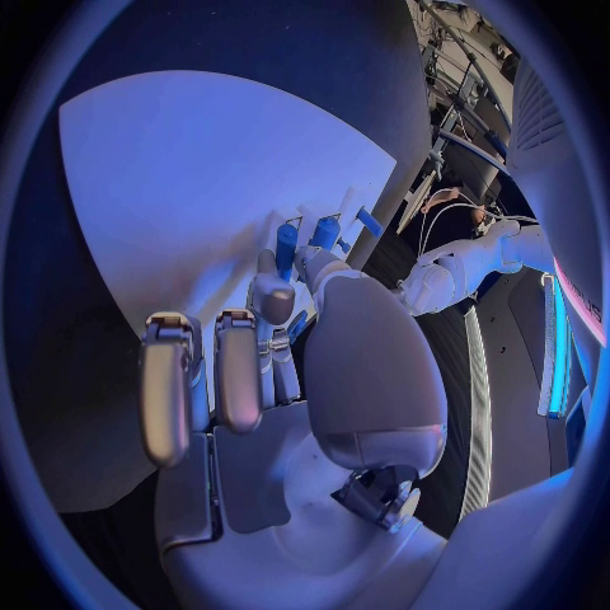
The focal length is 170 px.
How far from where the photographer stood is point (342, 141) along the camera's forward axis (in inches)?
4.56

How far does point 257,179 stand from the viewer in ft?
0.286

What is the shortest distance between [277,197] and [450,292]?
1.311 feet

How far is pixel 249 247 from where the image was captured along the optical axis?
0.119m

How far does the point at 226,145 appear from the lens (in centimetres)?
6.2

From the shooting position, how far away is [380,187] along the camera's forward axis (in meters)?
0.256

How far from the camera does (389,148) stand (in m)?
0.189

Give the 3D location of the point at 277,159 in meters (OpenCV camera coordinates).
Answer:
(-0.014, -0.069, 0.088)

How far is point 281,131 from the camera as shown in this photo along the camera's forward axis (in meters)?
0.076

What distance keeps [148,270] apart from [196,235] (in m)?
0.029

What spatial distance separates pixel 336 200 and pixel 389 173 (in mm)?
174

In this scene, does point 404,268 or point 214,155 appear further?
point 404,268

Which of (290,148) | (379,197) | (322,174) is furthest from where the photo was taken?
(379,197)

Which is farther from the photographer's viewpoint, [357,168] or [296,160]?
[357,168]

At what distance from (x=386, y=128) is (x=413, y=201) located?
1542 mm

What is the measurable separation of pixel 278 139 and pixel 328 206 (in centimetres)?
8.3

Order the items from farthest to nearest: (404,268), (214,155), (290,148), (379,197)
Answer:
(404,268), (379,197), (290,148), (214,155)

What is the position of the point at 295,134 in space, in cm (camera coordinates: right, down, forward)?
(-0.3, -8.2, 8.3)

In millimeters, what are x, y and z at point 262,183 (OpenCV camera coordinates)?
(-23, -58, 92)

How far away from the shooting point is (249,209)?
0.097m

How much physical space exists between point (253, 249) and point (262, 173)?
0.048 m

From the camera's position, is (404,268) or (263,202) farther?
(404,268)

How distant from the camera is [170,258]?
0.073 m
